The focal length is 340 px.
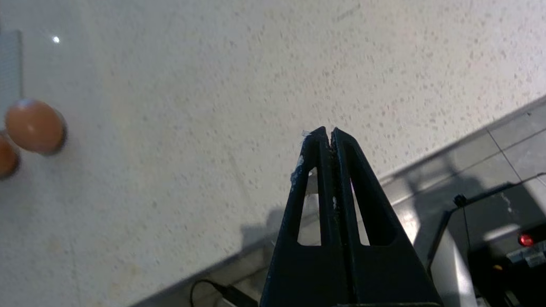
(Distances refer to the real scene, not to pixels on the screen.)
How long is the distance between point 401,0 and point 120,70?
0.302m

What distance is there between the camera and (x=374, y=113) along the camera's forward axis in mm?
298

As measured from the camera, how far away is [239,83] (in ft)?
1.125

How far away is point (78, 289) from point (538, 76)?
46.6cm

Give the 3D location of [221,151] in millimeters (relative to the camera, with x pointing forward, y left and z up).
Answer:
(335, 49, 2)

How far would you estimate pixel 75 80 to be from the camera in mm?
403

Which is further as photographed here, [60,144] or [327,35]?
[60,144]

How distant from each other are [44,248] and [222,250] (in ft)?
0.661

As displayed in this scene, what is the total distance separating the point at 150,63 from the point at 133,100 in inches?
1.75

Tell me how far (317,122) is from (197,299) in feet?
3.895

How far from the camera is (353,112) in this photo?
30.3cm

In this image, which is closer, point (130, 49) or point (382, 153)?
point (382, 153)

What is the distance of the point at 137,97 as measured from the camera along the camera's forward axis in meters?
0.375

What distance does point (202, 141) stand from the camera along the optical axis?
0.343 metres

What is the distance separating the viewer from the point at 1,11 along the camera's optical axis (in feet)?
1.484

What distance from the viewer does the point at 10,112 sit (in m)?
0.366

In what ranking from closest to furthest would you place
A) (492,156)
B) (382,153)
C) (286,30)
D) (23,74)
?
(382,153) → (286,30) → (23,74) → (492,156)

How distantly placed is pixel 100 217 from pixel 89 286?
68mm

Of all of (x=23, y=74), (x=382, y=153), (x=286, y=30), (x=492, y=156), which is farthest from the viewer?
(x=492, y=156)

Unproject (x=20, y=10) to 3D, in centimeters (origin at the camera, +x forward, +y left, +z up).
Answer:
(44.3, 31.0, 17.6)

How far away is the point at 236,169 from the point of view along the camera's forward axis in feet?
1.074

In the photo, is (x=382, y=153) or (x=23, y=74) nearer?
(x=382, y=153)

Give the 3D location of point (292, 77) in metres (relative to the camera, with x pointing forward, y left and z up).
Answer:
(0.328, -0.019, 0.073)
